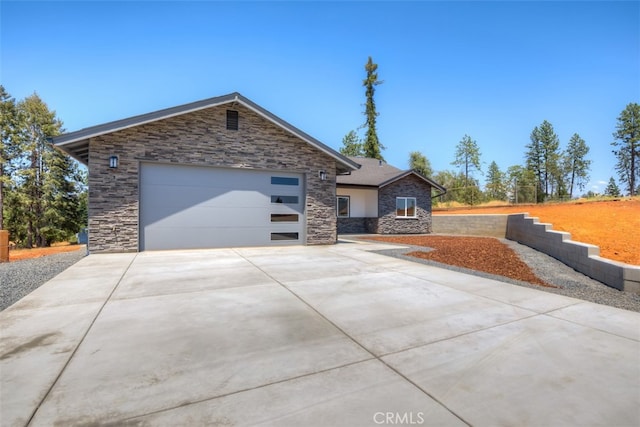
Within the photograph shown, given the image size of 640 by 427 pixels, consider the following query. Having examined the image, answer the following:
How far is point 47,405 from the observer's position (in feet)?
6.07

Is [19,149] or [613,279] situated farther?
[19,149]

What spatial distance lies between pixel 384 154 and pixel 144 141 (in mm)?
31824

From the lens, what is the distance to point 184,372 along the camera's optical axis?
228 cm

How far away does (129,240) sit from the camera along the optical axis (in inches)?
348

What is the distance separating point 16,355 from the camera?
2535mm

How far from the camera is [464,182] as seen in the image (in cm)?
3822

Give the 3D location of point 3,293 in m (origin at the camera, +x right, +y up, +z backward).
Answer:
(-5.05, -1.28, -4.59)

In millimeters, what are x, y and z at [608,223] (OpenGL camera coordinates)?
(10188, -353, -10148)

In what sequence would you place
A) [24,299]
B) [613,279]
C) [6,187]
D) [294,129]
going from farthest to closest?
[6,187], [294,129], [613,279], [24,299]

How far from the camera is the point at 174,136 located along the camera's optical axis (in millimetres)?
9328

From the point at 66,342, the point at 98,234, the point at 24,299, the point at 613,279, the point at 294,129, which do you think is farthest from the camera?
the point at 294,129

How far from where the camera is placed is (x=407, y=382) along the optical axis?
7.03 feet

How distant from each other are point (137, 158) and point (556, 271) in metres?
11.8

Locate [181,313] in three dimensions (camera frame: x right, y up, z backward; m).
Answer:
(-1.75, -1.26, -3.62)

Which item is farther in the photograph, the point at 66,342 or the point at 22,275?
the point at 22,275

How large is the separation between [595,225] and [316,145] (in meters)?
10.4

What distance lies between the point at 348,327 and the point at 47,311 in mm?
3842

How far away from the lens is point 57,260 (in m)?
8.02

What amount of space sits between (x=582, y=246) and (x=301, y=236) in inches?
321

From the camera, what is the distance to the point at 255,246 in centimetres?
1045

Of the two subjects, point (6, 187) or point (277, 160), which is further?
point (6, 187)

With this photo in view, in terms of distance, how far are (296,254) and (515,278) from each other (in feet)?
18.1
